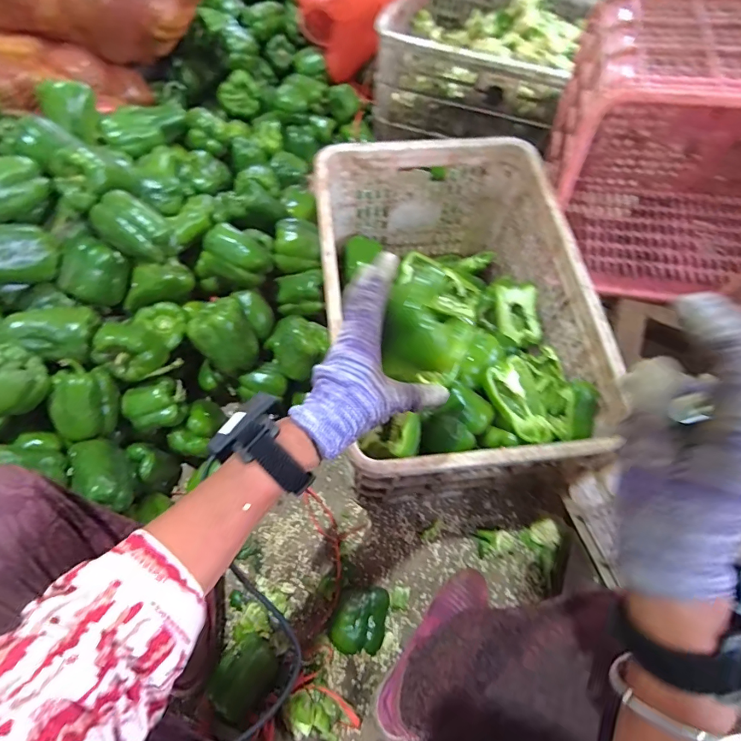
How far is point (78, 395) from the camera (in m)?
0.58
